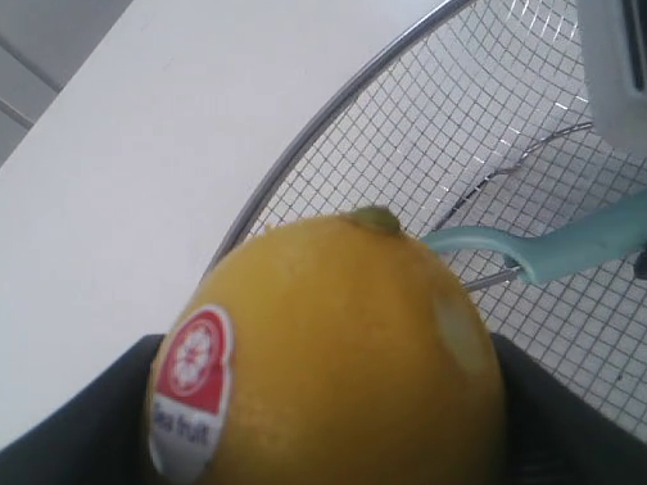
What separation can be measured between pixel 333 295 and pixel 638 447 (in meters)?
0.043

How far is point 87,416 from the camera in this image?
87 mm

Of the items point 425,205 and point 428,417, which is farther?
point 425,205

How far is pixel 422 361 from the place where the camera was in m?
0.086

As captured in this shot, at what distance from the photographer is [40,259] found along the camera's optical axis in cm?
41.8

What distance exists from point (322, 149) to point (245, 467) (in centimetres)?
20.6

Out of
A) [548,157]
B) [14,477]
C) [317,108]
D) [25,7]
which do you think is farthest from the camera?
[25,7]

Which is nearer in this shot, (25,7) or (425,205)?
(425,205)

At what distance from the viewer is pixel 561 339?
250 mm

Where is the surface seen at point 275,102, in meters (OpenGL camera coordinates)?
(-0.029, 0.084, -0.374)

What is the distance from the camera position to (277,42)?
395 mm

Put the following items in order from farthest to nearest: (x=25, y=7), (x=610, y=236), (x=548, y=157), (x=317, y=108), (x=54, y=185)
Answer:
(x=25, y=7) > (x=54, y=185) > (x=317, y=108) > (x=548, y=157) > (x=610, y=236)

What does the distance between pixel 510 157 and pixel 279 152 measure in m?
0.131

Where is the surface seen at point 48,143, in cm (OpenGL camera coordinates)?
(-20.2, 7.3, -46.2)

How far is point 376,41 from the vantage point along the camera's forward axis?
35.7cm

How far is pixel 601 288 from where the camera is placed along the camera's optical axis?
251mm

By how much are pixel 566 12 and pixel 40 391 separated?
33.8 cm

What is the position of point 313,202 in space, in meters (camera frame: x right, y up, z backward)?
(-0.004, 0.018, -0.286)

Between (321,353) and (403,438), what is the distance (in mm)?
15

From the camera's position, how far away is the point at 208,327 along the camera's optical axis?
90 millimetres

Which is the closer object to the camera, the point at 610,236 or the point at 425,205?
the point at 610,236

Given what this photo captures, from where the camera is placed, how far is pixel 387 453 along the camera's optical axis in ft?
0.269

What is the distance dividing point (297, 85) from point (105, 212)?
150 millimetres
